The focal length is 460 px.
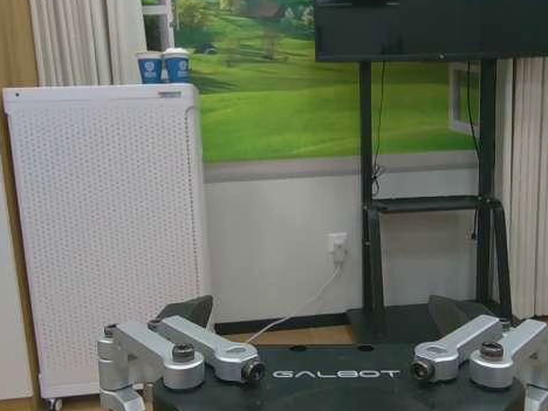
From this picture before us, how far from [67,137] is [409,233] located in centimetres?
144.7

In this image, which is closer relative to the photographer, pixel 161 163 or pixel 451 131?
pixel 161 163

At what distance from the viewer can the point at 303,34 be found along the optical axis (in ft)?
6.225

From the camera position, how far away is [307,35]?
189.7 centimetres

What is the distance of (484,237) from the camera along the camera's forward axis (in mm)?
1963

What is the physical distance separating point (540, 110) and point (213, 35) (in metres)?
1.402

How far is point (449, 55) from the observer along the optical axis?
1.709 meters

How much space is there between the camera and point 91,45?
1717 mm

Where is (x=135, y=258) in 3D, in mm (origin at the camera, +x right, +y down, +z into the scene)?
(-446, 170, 1514)

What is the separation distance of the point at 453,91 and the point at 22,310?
1.859 meters

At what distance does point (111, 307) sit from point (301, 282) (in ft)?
2.799

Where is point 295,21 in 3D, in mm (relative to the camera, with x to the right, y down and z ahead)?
(90, -758, 1886)

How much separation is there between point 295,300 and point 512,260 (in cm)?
97.4

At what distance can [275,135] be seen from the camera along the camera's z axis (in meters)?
1.960

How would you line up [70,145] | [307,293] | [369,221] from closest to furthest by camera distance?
[70,145] → [369,221] → [307,293]

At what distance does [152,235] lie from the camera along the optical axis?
1507 mm

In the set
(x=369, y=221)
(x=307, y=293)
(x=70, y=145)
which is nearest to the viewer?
(x=70, y=145)

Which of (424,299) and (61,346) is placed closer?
(61,346)

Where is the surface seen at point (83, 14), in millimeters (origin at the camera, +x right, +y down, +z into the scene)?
(-691, -695, 1698)

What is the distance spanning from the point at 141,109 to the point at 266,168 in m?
0.676

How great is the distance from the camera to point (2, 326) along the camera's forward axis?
4.945 ft

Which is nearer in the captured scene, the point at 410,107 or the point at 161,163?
the point at 161,163

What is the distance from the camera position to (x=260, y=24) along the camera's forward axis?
1.878 m
